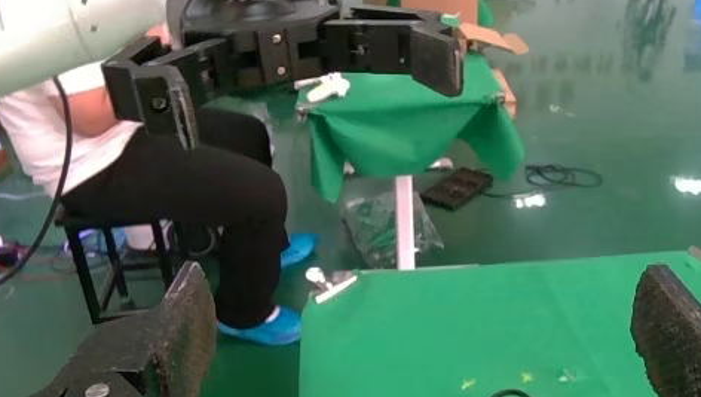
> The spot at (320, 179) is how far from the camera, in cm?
about 197 centimeters
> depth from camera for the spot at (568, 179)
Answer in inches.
about 103 inches
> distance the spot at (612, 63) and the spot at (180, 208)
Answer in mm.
about 3074 millimeters
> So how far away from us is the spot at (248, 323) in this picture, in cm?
about 189 centimeters
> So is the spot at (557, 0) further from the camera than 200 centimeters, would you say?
yes
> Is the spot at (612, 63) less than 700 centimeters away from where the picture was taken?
yes
